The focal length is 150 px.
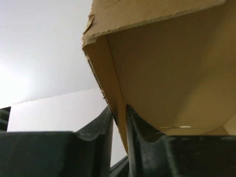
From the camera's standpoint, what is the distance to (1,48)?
560mm

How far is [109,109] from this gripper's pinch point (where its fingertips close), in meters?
0.025

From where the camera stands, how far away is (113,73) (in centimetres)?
14.2

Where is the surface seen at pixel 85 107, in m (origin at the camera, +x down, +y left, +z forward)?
(0.103, 0.213, 0.878)

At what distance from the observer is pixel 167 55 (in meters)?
0.144

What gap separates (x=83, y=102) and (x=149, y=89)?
2.513 ft

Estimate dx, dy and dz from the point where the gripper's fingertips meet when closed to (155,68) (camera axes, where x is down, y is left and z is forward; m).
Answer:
(-0.042, -0.038, 0.005)

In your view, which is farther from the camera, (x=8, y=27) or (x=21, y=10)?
(x=8, y=27)

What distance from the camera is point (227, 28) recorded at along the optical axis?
4.90 inches

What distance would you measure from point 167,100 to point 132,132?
126 mm

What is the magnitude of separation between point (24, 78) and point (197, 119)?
2.628ft

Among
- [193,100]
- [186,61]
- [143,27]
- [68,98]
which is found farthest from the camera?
[68,98]

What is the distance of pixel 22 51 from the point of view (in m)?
0.590

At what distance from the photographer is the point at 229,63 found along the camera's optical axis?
0.512 feet

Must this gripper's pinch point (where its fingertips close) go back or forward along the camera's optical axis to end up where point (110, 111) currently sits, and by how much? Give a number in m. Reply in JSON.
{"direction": "back", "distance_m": 0.027}

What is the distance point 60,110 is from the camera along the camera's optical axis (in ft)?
2.884

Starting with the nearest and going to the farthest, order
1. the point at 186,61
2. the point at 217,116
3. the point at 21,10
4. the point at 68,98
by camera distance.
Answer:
the point at 186,61 → the point at 217,116 → the point at 21,10 → the point at 68,98

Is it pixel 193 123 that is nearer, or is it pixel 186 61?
pixel 186 61

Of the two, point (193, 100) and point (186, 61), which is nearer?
point (186, 61)

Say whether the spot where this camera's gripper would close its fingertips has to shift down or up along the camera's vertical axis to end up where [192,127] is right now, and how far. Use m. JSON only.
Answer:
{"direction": "down", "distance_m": 0.051}

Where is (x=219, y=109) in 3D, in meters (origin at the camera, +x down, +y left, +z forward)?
(0.029, -0.153, 0.224)

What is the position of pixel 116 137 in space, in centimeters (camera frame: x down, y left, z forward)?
(25.3, 2.7, 78.2)

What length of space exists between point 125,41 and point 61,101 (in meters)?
0.872

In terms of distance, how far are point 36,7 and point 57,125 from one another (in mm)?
613

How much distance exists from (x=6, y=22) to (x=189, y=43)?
23.30 inches

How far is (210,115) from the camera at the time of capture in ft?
0.775

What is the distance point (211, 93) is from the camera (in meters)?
0.194
